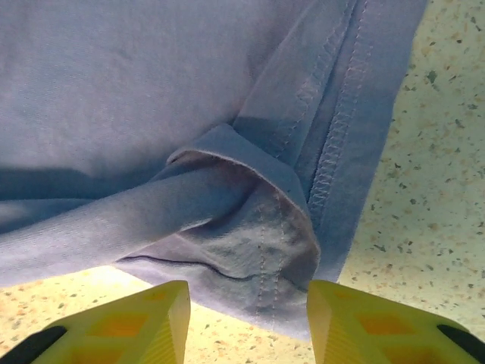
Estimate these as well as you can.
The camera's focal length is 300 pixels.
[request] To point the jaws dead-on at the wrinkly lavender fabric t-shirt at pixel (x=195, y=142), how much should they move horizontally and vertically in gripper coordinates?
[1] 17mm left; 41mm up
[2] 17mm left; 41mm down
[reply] 1
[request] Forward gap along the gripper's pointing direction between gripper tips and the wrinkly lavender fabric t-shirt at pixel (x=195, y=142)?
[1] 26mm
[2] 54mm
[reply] 1
